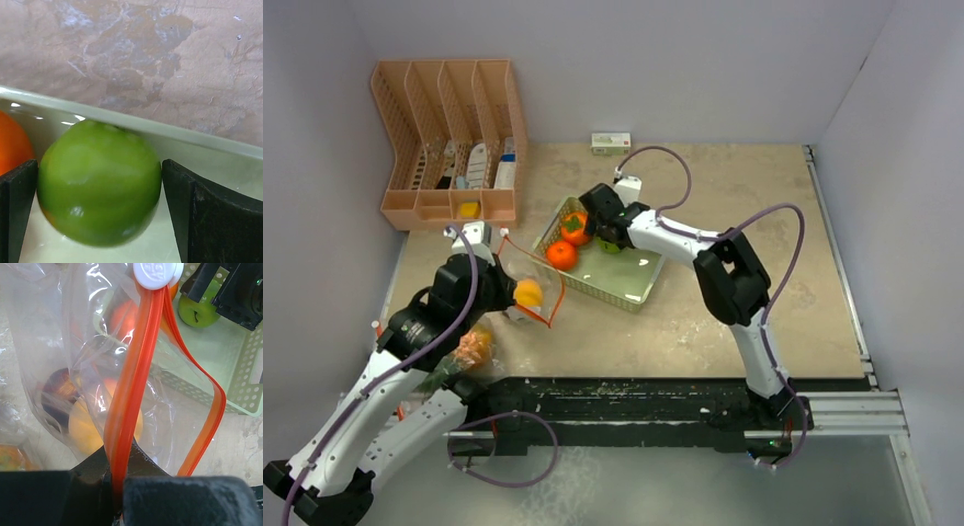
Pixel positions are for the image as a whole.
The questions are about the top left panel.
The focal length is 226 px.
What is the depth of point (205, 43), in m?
0.165
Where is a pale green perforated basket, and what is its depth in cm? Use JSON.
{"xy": [224, 150], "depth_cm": 9.5}
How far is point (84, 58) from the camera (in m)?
0.179
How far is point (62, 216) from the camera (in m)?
0.119
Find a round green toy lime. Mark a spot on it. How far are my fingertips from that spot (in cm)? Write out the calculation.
Where the fingertips would meet: pixel (99, 164), depth ≈ 15.0 cm
Round green toy lime: pixel (99, 181), depth ≈ 11.4 cm
Forward = object depth - fingertip depth = 11.4 - 15.0 = -3.6 cm
Right of the fingertips ≈ 0.0 cm
Down from the fingertips ≈ 0.5 cm
Straight-line distance = √(forward² + right² + down²) = √((-3.6)² + 0.0² + 0.5²) = 3.6 cm
